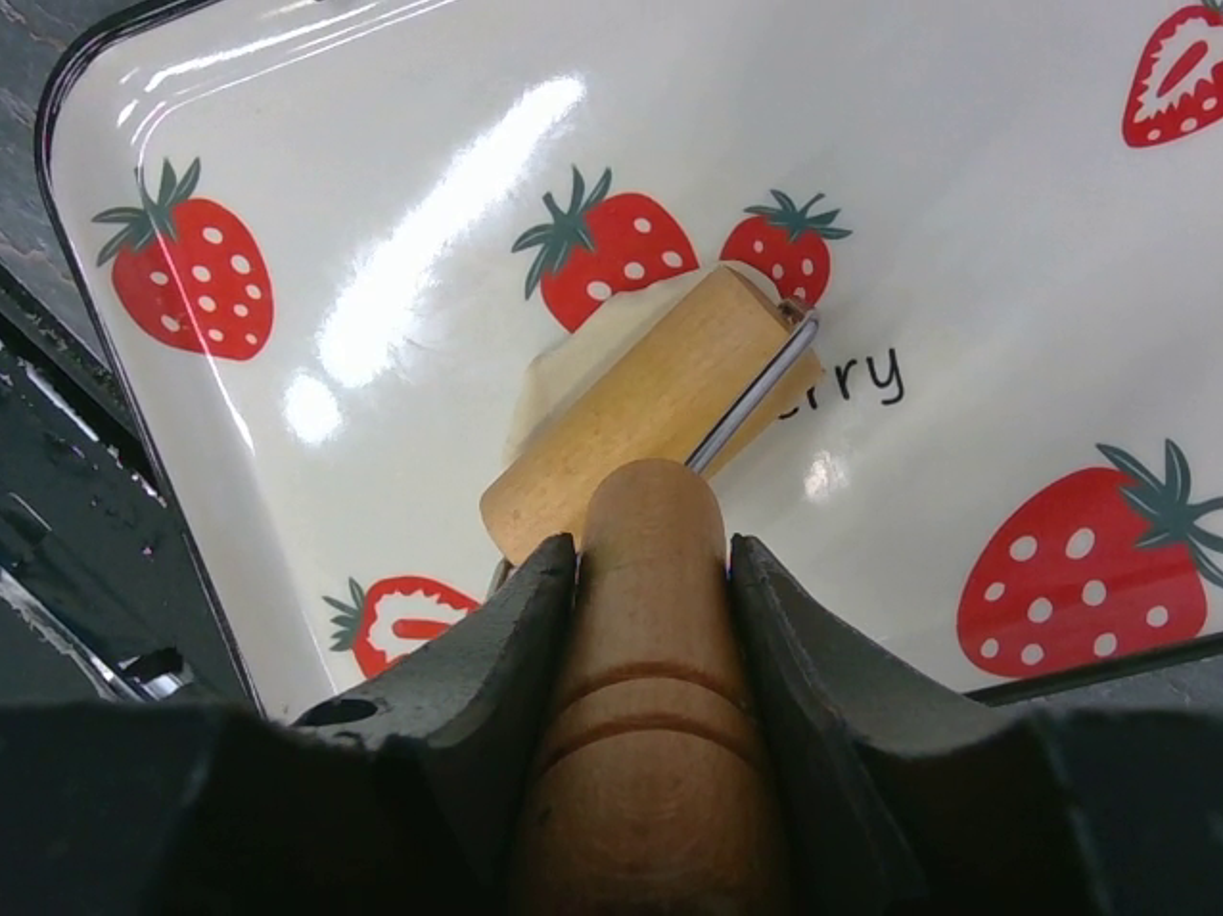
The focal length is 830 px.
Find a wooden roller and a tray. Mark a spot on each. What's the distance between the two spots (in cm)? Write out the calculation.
Wooden roller: at (646, 412), depth ~ 22.3 cm
Tray: at (1082, 485), depth ~ 24.4 cm
Offset in the image plane ~ 13.0 cm
Depth offset = 24.4 - 22.3 = 2.1 cm
Distance = sqrt(offset in the image plane**2 + depth offset**2) = sqrt(13.0**2 + 2.1**2) = 13.2 cm
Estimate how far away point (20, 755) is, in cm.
3.3
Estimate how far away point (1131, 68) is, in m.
0.22
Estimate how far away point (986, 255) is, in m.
0.24
